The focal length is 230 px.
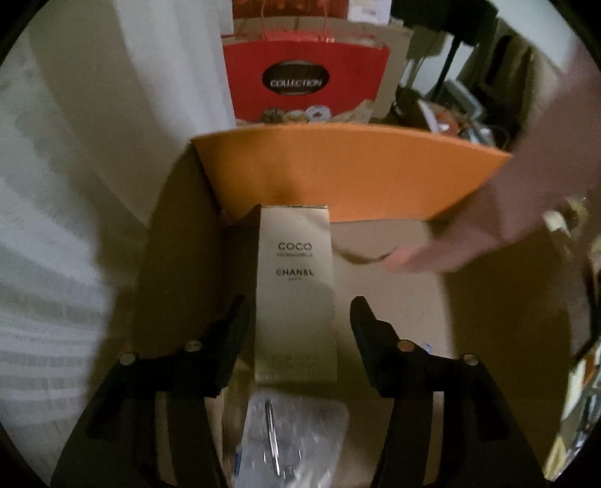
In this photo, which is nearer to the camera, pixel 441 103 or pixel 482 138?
pixel 482 138

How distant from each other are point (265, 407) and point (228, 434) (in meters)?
0.051

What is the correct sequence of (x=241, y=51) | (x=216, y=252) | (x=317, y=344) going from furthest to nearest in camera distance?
1. (x=241, y=51)
2. (x=216, y=252)
3. (x=317, y=344)

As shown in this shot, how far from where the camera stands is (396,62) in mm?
366

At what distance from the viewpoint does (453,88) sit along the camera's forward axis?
2.076ft

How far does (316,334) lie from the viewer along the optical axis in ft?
0.412

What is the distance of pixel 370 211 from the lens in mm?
184

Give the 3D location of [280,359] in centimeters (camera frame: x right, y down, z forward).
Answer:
(-1.0, 6.7, 12.0)

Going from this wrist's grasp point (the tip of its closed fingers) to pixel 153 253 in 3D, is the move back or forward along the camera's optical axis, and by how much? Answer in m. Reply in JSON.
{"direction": "back", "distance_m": 0.038}

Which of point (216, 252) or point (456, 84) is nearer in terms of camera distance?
point (216, 252)

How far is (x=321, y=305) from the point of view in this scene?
13.3 centimetres

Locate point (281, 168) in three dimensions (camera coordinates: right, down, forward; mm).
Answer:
(-11, -45, 138)

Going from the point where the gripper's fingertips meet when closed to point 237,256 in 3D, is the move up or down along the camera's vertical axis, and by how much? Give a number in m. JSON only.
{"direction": "up", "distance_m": 0.023}

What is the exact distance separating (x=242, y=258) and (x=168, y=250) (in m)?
0.078

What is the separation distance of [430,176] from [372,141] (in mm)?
58

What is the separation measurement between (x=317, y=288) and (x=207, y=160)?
10.2 centimetres

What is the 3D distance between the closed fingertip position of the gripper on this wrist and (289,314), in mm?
9

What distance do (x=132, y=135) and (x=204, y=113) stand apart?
5.63 inches

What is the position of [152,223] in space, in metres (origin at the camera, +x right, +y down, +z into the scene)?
(-0.068, -0.008, 0.093)

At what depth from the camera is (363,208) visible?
7.07 inches

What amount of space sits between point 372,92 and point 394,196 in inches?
13.35

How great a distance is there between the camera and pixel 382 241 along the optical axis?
0.617 feet

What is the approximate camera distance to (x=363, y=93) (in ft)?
1.232

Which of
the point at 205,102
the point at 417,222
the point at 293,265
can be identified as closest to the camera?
the point at 293,265

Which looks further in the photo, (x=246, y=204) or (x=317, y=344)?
(x=246, y=204)

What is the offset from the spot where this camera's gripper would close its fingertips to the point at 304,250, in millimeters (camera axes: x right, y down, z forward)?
(4, -29, 16)

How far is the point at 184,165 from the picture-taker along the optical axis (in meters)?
0.114
